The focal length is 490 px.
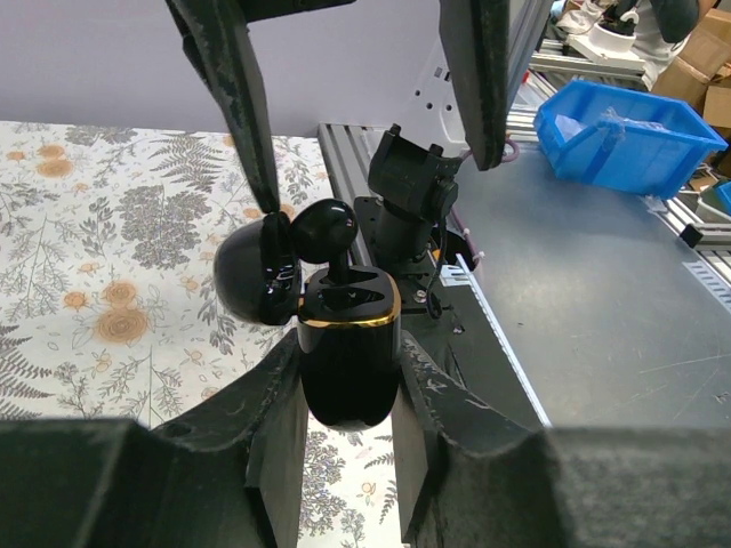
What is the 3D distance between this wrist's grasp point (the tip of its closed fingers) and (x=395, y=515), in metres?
0.271

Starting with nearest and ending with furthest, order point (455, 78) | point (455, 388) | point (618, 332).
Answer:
point (455, 388), point (455, 78), point (618, 332)

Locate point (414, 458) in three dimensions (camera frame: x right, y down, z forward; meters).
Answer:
(0.009, 0.033, 0.087)

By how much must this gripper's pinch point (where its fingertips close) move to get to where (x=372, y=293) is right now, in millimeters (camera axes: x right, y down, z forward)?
(7, -16, -40)

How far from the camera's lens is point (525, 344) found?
0.518 m

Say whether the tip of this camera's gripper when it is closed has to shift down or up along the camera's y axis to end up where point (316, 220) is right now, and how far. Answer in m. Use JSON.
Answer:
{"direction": "up", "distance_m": 0.033}

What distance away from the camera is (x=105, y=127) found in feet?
2.244

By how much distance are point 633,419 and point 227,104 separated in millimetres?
495

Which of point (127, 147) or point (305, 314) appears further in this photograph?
point (127, 147)

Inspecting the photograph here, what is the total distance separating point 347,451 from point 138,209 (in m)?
0.374

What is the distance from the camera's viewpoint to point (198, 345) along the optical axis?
0.445 meters

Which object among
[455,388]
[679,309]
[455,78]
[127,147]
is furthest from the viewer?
[127,147]

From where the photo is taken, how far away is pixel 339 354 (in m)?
0.100

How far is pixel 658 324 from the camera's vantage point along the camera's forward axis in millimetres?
583

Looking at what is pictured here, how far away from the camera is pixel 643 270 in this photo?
2.174 ft

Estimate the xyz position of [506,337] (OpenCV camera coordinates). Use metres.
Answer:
(0.149, 0.067, 0.521)

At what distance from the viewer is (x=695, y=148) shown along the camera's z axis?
0.761 m

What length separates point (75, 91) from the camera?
2.219 feet

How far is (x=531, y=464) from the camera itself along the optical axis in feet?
0.126

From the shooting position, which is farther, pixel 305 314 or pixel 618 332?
pixel 618 332

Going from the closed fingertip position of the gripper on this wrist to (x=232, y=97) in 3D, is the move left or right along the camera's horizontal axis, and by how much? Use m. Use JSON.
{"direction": "left", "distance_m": 0.025}

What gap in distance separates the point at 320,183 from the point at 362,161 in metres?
0.093

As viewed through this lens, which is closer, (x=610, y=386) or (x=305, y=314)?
(x=305, y=314)

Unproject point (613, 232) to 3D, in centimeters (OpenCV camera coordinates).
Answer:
(36.1, -6.0, 71.8)

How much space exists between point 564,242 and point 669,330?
16.8cm

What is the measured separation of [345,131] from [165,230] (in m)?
0.359

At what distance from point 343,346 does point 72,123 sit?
771mm
